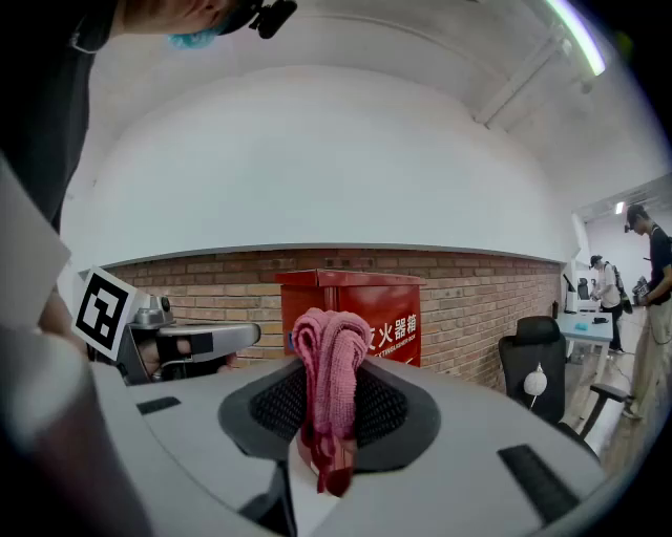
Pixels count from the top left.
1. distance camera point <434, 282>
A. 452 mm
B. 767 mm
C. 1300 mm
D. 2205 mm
B.
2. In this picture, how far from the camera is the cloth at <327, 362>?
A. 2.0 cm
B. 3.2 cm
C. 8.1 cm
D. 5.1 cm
C.
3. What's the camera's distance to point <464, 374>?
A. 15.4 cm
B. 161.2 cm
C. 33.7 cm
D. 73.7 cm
D.
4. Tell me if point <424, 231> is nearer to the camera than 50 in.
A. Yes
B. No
A.
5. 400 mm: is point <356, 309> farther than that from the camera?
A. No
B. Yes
A.
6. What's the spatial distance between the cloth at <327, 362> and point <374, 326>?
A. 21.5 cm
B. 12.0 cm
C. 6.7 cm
A.
